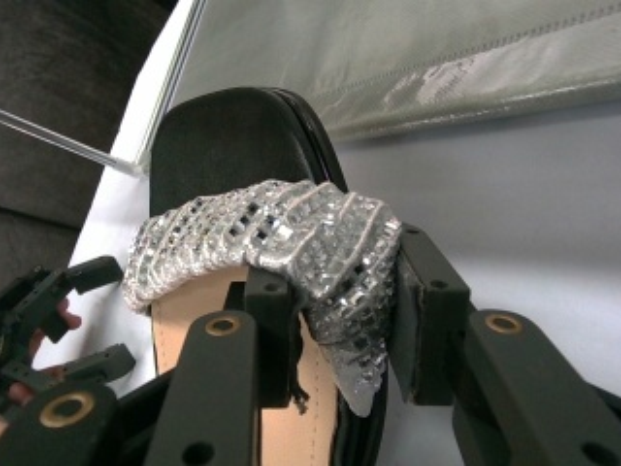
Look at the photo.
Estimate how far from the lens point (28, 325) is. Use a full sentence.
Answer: From the lens, point (28, 325) is about 12.2 inches away.
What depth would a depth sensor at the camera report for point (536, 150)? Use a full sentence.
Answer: Measured from the camera, point (536, 150) is 5.0 inches away.
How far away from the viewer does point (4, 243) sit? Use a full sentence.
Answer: The camera is separated from point (4, 243) by 43.1 inches.
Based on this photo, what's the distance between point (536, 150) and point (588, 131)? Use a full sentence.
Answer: The real-world distance between point (536, 150) and point (588, 131) is approximately 0.5 inches.
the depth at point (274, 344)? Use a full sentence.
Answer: The camera is separated from point (274, 344) by 2.9 inches.
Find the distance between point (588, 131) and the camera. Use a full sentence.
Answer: The distance between the camera and point (588, 131) comes out to 4.7 inches.
